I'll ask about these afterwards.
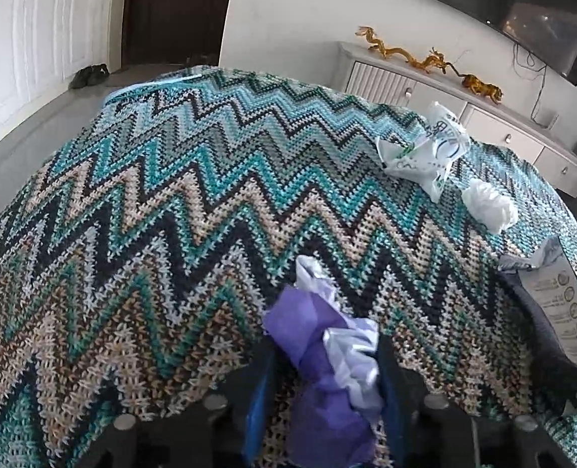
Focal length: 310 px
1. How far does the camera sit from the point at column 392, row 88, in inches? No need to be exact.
roughly 47 inches
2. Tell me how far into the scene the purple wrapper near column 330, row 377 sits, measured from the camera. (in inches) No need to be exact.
roughly 3 inches
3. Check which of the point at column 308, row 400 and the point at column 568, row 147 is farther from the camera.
the point at column 568, row 147
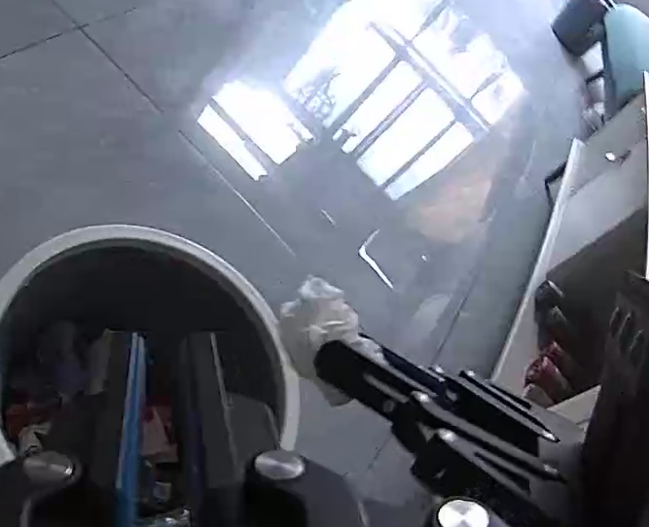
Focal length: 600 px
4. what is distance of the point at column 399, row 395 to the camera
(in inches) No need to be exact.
roughly 9 inches
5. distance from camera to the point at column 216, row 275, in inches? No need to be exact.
roughly 19 inches
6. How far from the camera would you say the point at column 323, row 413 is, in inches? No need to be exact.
roughly 31 inches
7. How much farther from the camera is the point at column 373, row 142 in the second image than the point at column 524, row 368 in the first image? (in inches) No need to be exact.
41 inches
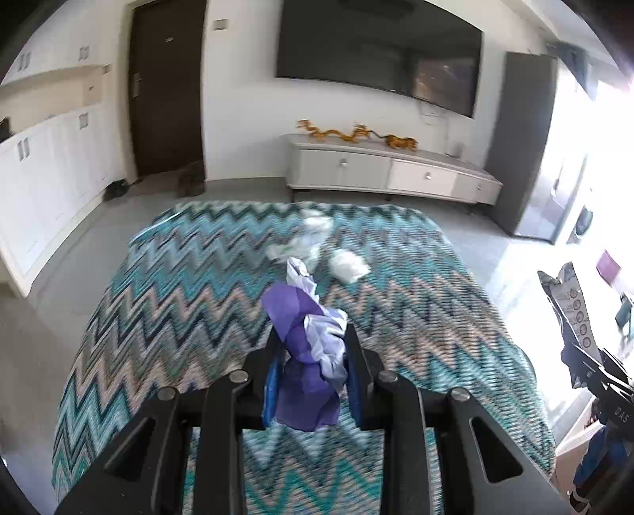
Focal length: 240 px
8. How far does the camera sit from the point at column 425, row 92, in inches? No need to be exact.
roughly 51 inches
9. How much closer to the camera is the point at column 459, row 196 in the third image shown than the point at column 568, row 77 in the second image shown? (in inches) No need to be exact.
23 inches
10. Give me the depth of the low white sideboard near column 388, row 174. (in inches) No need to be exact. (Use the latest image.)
roughly 58 inches
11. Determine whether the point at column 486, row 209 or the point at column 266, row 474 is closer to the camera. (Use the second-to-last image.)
the point at column 266, row 474
